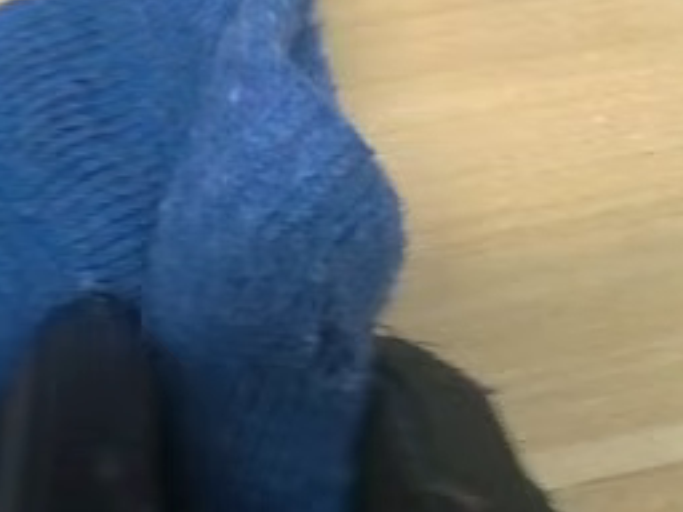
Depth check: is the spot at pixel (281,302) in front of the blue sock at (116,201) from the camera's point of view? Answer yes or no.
yes
